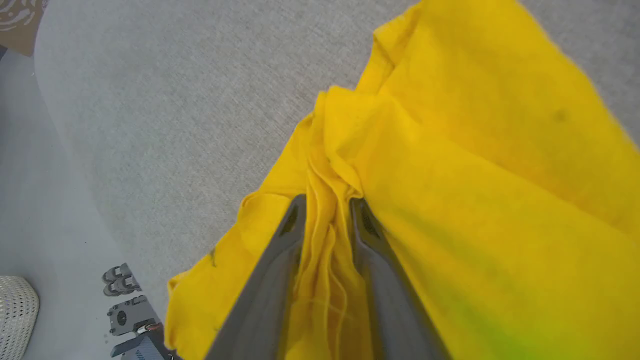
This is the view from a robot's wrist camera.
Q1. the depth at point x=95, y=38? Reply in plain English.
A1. From the lens, point x=95, y=38 is about 16.3 centimeters away.

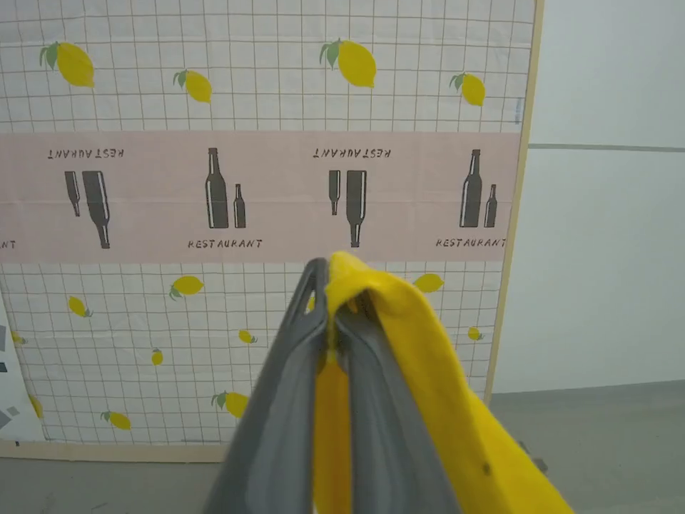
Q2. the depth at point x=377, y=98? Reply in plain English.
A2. From the lens, point x=377, y=98 is about 73.1 centimeters away.

